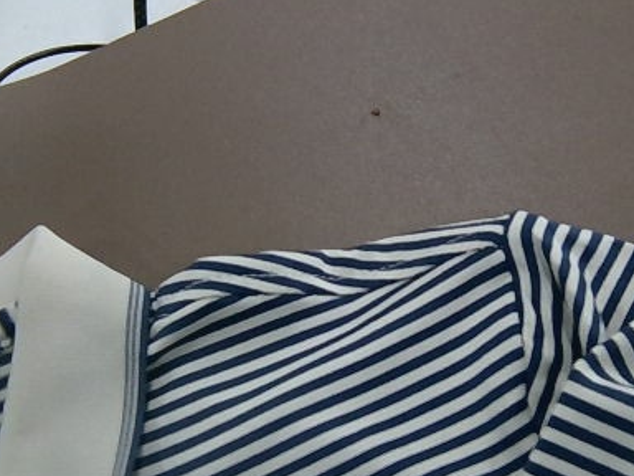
For this image, is point x=126, y=285 less than 46 cm away from the camera? Return a boolean.
True
For this image, is point x=179, y=427 less than 50 cm away from the camera? Return a boolean.
True
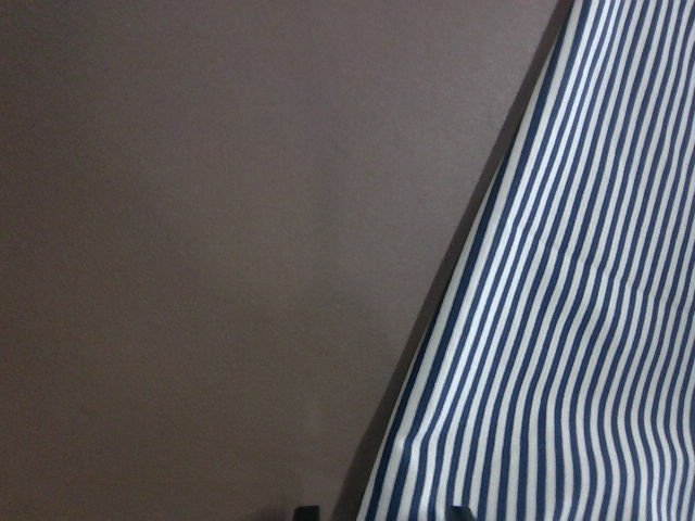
For this image, is point x=301, y=266 less than 20 cm away from the camera? Return a boolean.
True
For this image, is point x=343, y=176 less than 10 cm away from the camera? Return a boolean.
False
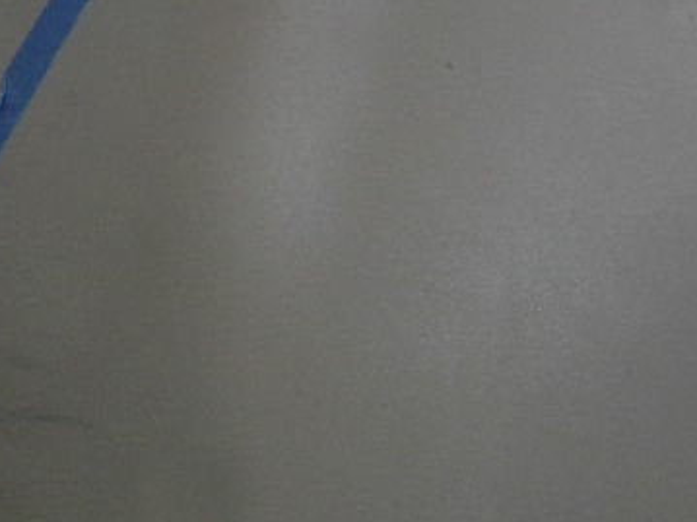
For this image, is point x=354, y=319 less than 11 cm away from the camera? Return a boolean.
False
For this image, is point x=598, y=39 less than 80 cm away from the camera? Return a boolean.
True
